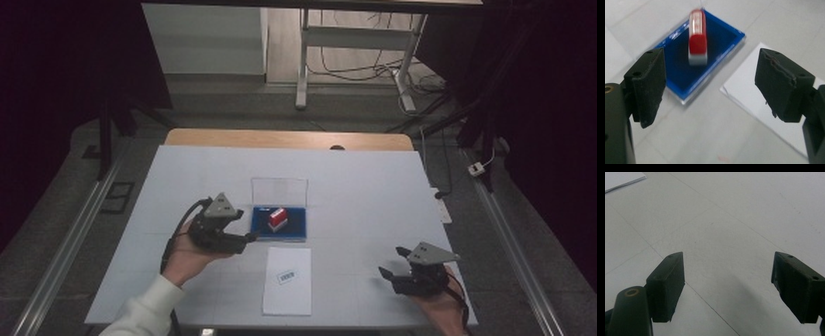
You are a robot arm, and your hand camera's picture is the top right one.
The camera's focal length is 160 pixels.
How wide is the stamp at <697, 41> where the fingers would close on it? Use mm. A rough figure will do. 21
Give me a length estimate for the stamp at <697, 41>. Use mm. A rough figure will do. 68
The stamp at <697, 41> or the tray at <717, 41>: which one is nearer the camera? stamp
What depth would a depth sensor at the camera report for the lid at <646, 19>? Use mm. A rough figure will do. 241
